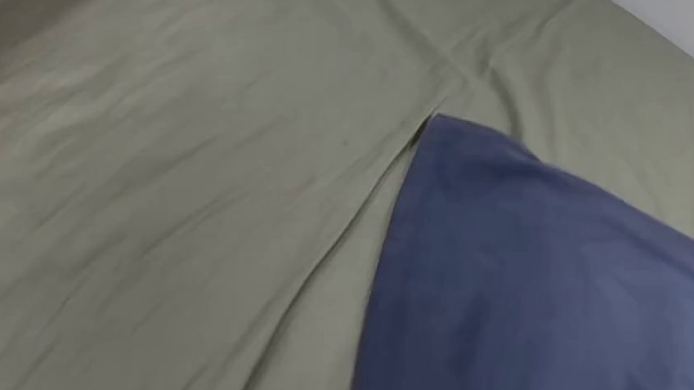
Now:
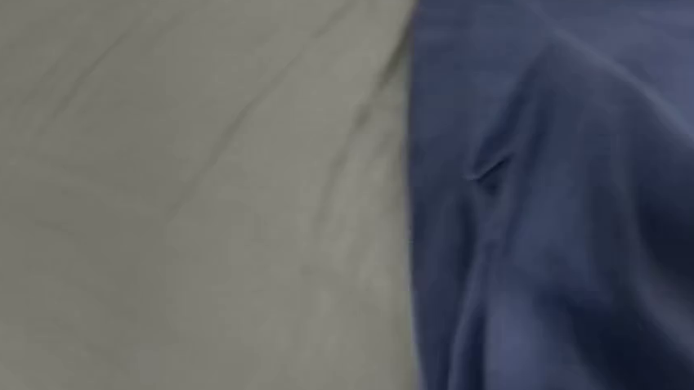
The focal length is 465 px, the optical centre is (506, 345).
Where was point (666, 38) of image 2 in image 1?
out of view
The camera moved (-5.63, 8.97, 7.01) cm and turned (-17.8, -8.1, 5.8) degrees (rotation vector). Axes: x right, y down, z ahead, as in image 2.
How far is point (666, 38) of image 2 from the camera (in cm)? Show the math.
Same point in image 1: out of view, so can't triangulate
Depth by eye ≈ 17.9 cm
